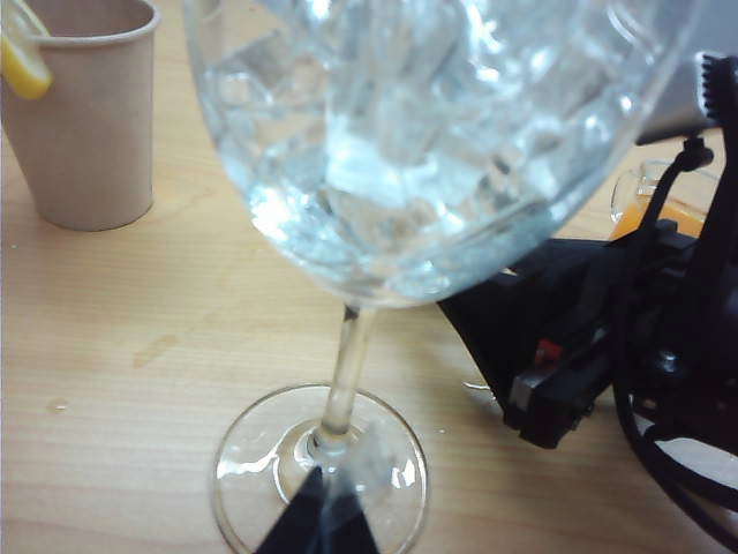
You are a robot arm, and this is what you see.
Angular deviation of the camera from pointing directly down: 50°
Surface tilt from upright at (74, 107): 9°
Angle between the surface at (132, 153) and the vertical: 8°
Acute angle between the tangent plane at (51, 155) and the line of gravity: 10°
